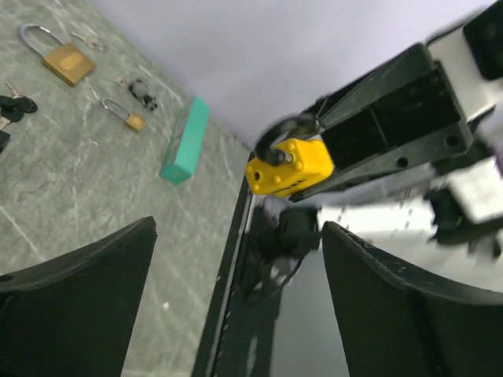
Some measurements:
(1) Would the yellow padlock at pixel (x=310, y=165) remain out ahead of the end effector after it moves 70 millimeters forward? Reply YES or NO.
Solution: NO
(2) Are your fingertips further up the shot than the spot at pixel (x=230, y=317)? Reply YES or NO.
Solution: YES
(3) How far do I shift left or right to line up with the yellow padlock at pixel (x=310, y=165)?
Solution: Right: 41 millimeters
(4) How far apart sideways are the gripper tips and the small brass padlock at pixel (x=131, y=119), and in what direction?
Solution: Left: 200 millimeters
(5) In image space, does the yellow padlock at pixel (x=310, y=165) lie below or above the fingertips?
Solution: Above
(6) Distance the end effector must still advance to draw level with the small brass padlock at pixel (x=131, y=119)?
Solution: Around 339 millimeters
